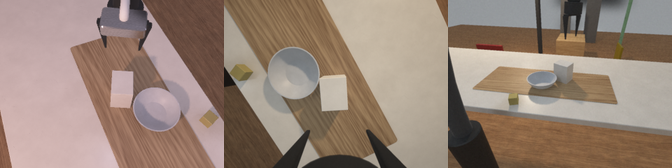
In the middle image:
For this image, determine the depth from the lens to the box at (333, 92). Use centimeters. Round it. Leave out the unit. 28
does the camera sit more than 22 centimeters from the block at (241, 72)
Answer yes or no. yes
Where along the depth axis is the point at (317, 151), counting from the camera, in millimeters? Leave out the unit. 396
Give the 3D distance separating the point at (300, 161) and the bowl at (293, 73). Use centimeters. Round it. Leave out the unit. 28
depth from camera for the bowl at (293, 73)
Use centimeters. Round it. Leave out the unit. 36
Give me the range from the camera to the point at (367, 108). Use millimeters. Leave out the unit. 374
